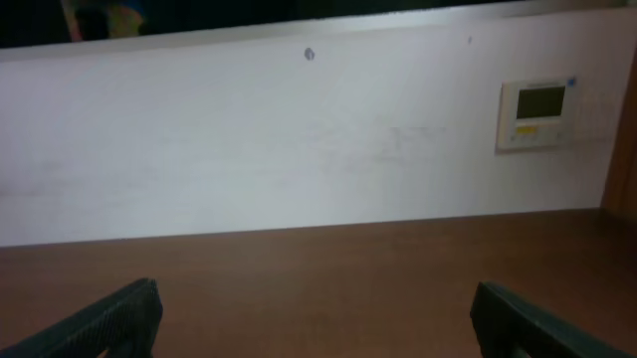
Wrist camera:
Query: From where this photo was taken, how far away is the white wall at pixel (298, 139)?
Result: Its depth is about 614mm.
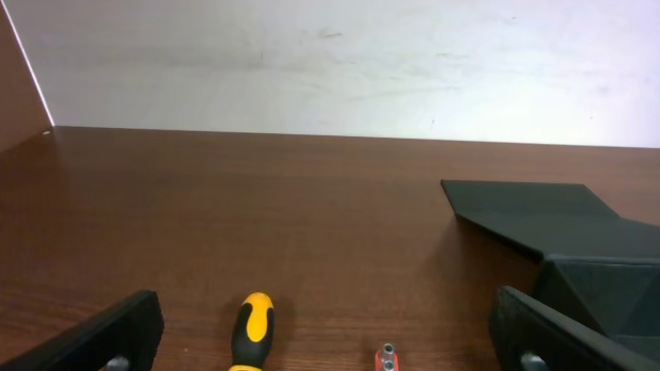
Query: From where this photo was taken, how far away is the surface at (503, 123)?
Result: Its depth is about 603mm.
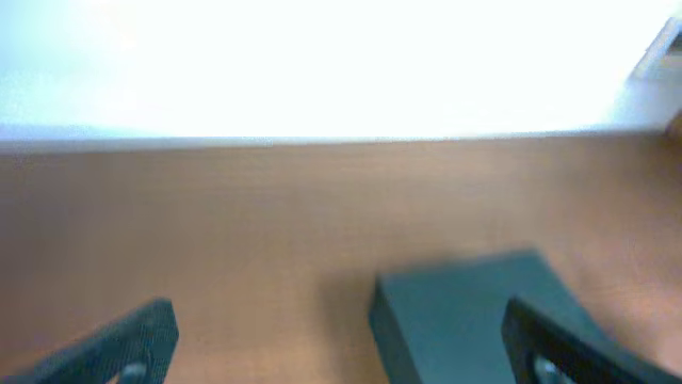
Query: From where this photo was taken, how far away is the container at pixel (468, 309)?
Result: Its depth is about 343mm.
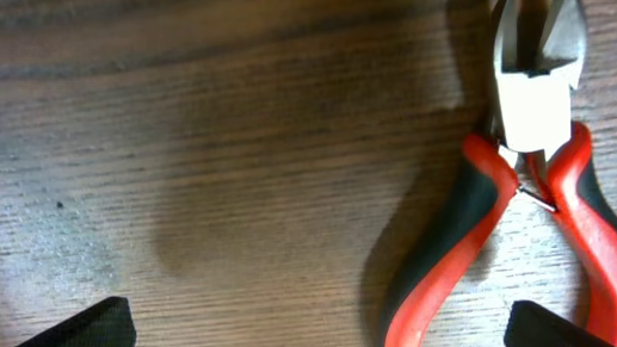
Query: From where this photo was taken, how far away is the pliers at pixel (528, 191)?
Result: Its depth is about 83mm.
